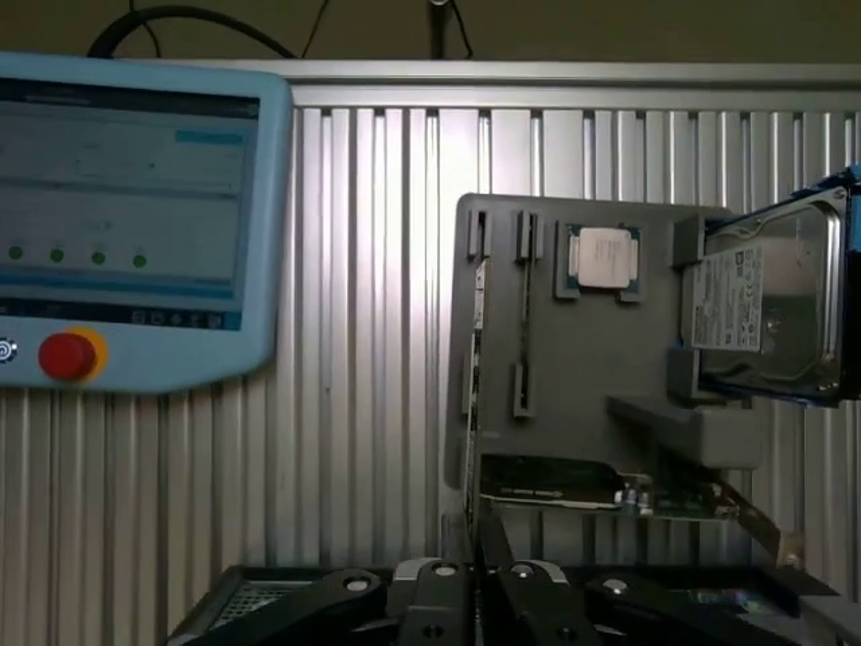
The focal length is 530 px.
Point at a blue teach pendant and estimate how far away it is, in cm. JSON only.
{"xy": [128, 216], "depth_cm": 36.5}
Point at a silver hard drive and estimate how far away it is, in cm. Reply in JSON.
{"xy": [767, 310], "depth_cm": 28.7}
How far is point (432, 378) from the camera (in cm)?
39.8
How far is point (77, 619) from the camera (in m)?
0.390
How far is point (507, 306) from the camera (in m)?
0.390
